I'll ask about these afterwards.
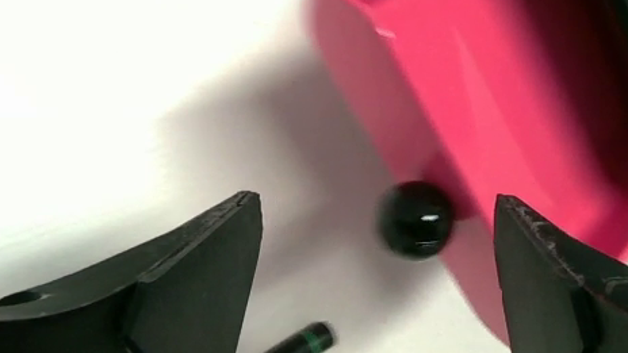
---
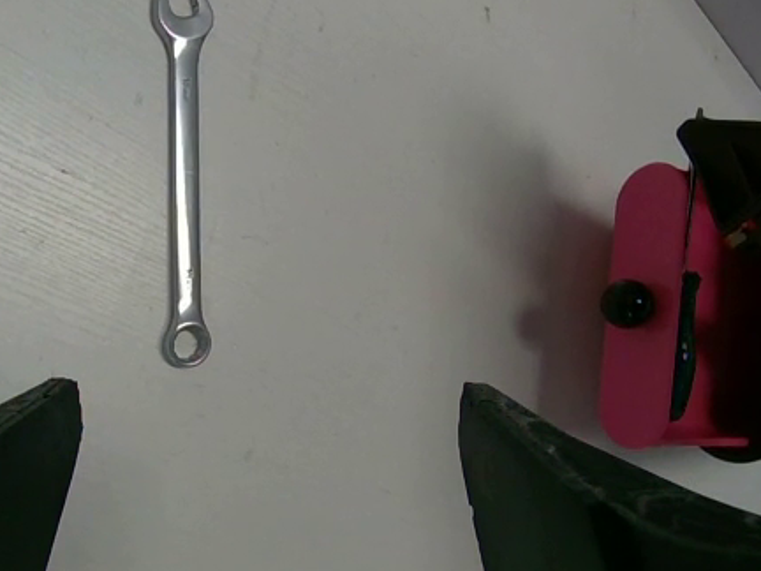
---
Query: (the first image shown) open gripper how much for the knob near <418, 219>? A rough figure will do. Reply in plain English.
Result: Width-wise, the knob near <418, 219> comes in at 3 cm.
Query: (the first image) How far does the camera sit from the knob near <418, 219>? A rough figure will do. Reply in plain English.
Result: By my estimate, the knob near <418, 219> is 19 cm from the camera.
